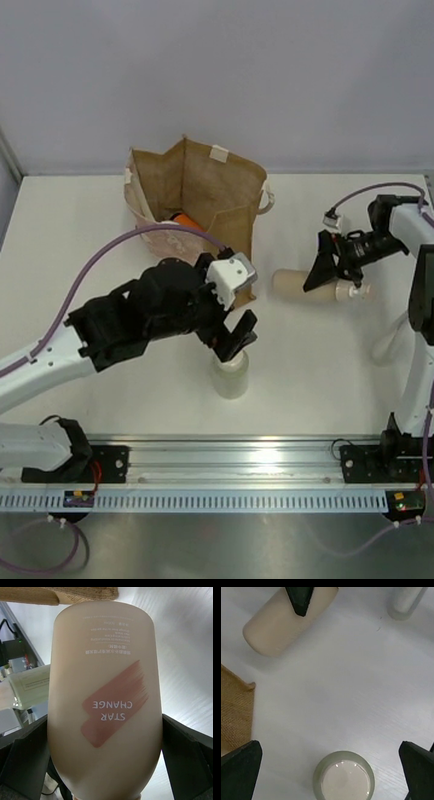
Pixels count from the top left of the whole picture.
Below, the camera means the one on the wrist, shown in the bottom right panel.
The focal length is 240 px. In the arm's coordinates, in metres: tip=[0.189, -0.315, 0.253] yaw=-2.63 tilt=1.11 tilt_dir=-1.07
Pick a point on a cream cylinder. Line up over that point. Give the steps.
Cream cylinder: at (343, 782)
Going straight down, the gripper lands at: (329, 759)
Offset right in the image ≈ 0.014 m
Offset up in the image ≈ -0.023 m
Image right, in the arm's axes = (cos(yaw), sin(yaw)) = (cos(-2.63), sin(-2.63)) = (-0.872, -0.490)
Image up, in the arm's axes = (-sin(yaw), cos(yaw)) = (0.490, -0.872)
Move = offset right × image right + offset up × image up = 0.014 × (-0.872, -0.490) + (-0.023) × (0.490, -0.872) = (-0.023, 0.013) m
Target = tip + move = (0.189, -0.315) + (-0.023, 0.013) = (0.166, -0.302) m
Length of the move = √((-0.023)² + 0.013²) = 0.026 m
Already lined up (within 0.02 m)? 0.026 ≥ 0.02, so no
